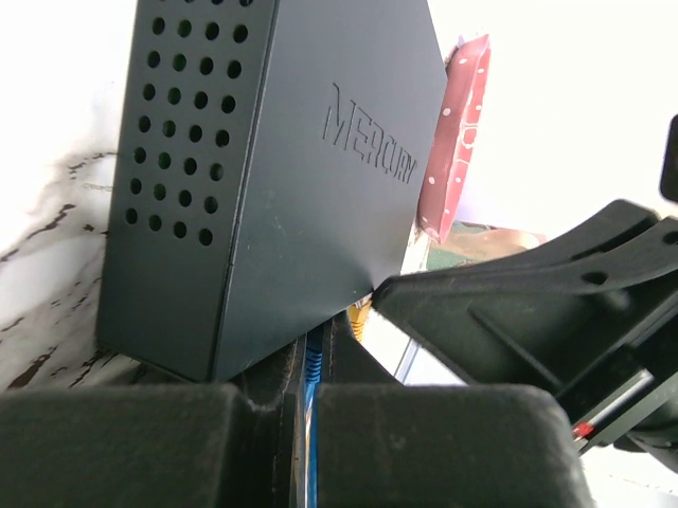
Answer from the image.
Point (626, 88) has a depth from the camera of 0.502 m.
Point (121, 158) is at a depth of 0.067 m.
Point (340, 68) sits 0.080 m from the camera.
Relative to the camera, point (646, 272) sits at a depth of 0.145 m.
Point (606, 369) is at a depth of 0.155 m.
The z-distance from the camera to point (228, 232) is 0.063 m.
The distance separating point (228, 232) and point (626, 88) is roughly 0.607 m.
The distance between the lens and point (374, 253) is 0.147 m.
